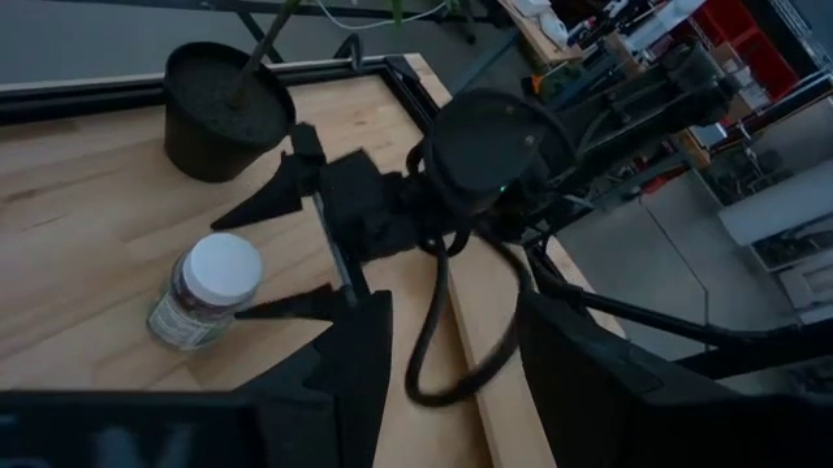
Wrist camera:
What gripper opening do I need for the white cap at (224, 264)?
4.9 centimeters
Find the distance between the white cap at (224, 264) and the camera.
29.6 centimeters
